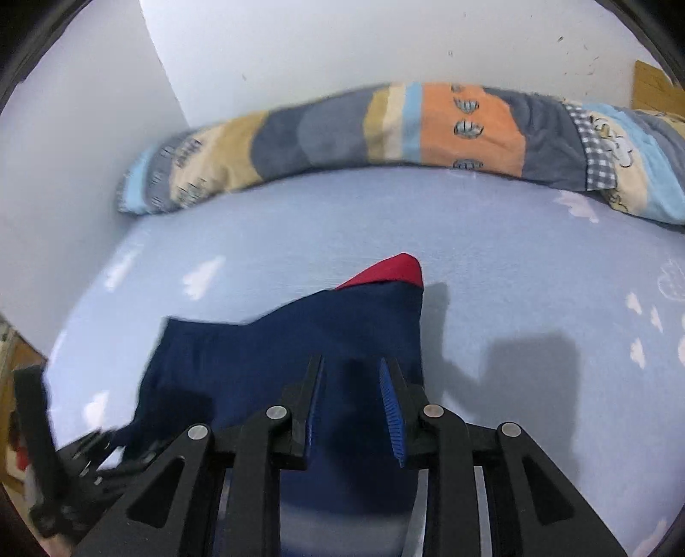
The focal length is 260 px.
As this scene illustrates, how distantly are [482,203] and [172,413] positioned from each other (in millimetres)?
418

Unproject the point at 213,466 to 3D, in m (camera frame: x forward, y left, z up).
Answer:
(0.060, 0.040, -0.052)

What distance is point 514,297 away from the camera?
214mm

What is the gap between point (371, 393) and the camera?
138mm

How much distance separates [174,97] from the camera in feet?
2.253

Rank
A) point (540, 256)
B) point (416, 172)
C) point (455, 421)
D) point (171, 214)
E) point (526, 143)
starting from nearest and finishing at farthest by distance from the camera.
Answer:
point (455, 421), point (540, 256), point (526, 143), point (416, 172), point (171, 214)

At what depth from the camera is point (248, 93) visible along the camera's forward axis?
0.717m

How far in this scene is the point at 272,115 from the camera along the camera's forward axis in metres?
0.425

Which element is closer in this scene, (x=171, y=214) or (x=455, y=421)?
(x=455, y=421)

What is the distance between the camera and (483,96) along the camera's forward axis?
0.314m

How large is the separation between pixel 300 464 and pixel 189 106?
4.079ft

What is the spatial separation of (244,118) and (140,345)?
1.605 feet

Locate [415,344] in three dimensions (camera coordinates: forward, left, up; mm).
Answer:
(154, -40, -31)

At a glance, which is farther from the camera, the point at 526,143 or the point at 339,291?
the point at 526,143

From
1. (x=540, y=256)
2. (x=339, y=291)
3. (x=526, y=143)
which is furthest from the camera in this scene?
(x=526, y=143)

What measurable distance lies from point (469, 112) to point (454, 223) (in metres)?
0.199

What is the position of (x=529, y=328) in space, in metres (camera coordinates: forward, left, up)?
(0.190, -0.158, -0.031)

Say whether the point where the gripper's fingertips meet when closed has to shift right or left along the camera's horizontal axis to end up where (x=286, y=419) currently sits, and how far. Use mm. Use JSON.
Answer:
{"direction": "left", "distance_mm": 20}

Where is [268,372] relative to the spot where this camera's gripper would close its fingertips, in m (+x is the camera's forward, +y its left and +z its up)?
(0.024, 0.050, -0.012)

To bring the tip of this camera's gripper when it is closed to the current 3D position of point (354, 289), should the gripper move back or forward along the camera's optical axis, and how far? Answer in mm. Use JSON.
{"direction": "forward", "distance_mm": 46}

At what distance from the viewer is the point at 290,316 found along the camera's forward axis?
0.172 meters

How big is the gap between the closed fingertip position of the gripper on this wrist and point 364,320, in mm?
39

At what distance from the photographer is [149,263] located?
429 millimetres

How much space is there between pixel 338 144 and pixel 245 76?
0.695 meters

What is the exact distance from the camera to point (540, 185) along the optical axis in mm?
319

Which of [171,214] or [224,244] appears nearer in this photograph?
[224,244]

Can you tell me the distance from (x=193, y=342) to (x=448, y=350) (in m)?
0.202
